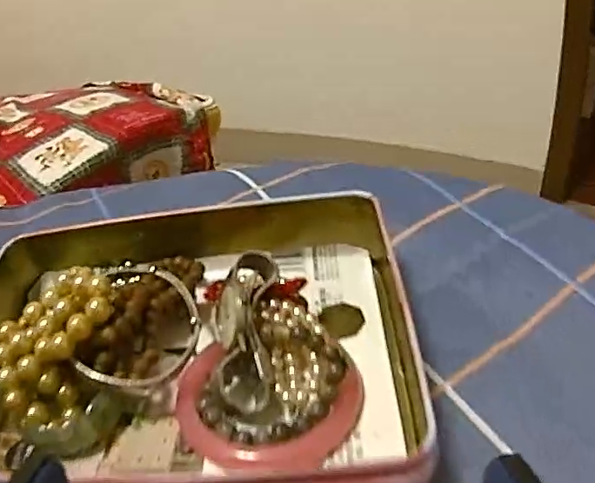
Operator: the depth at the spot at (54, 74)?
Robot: 167.8 cm
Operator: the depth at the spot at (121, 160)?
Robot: 48.4 cm
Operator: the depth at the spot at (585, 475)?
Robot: 17.1 cm
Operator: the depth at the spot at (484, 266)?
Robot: 26.9 cm
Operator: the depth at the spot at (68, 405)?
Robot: 20.9 cm
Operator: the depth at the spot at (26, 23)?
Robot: 158.0 cm
